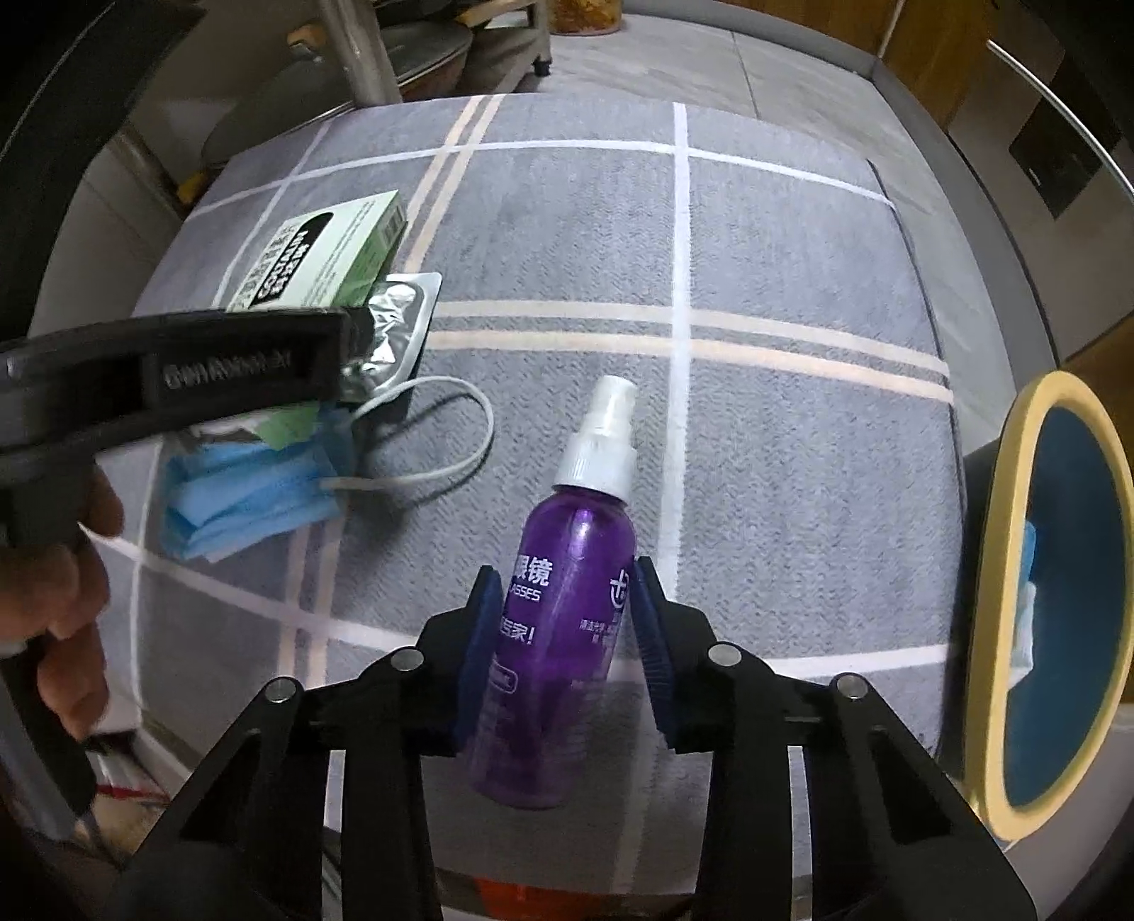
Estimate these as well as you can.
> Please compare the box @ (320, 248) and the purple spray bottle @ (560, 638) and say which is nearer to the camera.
The purple spray bottle, by the look of it.
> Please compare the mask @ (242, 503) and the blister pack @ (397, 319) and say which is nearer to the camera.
The mask, by the look of it.
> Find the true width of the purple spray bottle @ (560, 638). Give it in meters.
About 0.03 meters.
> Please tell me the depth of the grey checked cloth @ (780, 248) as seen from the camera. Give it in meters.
It's roughly 0.16 meters from the lens.
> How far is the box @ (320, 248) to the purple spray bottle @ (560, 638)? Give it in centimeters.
Somewhere around 17 centimeters.
